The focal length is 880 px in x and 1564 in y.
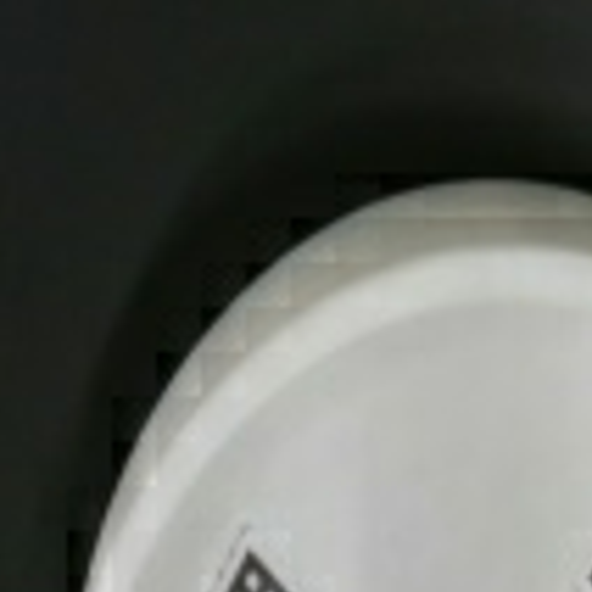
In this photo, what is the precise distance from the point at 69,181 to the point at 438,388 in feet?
0.27

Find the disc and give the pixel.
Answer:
(460, 432)

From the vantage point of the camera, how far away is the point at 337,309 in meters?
0.17

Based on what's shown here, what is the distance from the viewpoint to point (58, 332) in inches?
7.70

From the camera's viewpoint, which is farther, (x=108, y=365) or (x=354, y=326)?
(x=108, y=365)

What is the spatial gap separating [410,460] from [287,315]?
0.125 feet

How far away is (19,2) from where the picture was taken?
176mm

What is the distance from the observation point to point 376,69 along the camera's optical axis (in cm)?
17.8

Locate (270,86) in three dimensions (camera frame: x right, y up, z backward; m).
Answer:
(-0.005, 0.024, -0.180)

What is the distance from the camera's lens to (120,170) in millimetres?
185

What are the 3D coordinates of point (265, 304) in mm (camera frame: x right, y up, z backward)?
(-6, -1, -182)

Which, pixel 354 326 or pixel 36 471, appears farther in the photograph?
pixel 36 471

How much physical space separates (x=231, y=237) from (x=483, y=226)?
52 mm

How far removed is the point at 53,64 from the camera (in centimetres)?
18.0

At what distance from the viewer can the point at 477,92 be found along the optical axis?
17.9 centimetres

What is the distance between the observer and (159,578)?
196mm

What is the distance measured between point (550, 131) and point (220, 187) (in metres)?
0.07
